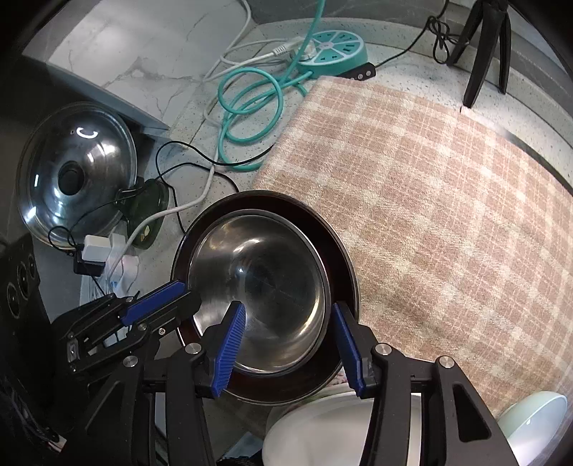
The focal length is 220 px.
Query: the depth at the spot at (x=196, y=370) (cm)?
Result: It's about 6.6 cm away.
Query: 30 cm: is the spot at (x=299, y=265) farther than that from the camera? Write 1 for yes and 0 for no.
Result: 0
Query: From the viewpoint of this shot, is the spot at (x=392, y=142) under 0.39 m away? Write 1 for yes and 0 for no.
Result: 1
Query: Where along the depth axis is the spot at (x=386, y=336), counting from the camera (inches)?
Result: Estimated at 6.3 in.
